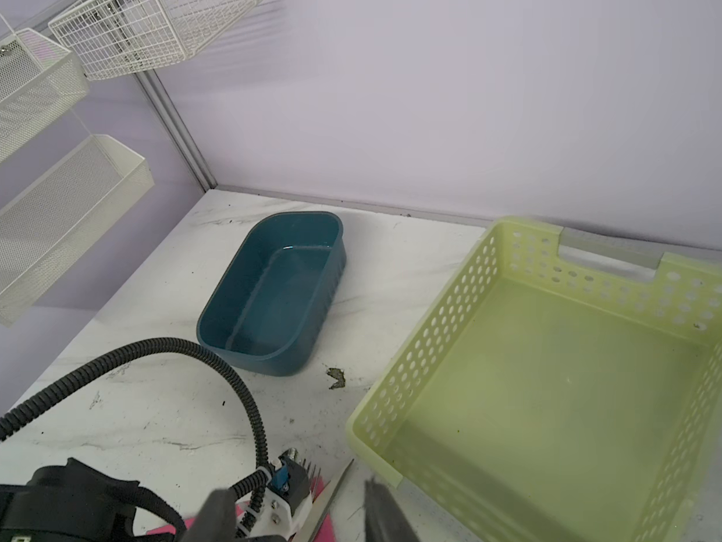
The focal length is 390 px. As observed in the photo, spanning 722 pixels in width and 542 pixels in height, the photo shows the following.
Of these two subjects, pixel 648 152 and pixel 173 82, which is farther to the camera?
pixel 173 82

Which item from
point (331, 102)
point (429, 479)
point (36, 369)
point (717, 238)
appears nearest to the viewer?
point (429, 479)

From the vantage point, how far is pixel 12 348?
23.86 inches

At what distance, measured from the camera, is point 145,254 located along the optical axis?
0.793 metres

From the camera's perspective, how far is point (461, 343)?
1.547 ft

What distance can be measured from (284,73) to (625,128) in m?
0.437

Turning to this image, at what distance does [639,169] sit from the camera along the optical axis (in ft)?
1.590

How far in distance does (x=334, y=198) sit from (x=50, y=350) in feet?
2.006

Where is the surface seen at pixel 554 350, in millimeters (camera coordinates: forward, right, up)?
(447, 194, -77)

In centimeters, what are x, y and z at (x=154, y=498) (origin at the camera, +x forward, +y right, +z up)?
(20.1, -11.7, -12.0)

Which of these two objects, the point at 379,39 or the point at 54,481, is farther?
the point at 379,39

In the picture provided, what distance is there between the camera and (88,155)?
2.124ft

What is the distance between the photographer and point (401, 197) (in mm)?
671

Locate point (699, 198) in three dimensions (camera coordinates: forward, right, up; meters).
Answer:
(0.480, 0.344, 0.070)

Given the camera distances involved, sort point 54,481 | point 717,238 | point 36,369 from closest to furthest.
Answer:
1. point 54,481
2. point 717,238
3. point 36,369

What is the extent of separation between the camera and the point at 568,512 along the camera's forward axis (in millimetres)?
355

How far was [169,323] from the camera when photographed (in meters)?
0.620

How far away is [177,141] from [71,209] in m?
0.273

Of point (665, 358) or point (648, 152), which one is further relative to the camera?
point (648, 152)

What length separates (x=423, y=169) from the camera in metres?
0.612

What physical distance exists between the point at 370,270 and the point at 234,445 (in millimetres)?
290

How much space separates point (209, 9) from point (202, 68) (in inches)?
5.54

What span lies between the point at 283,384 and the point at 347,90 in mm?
396
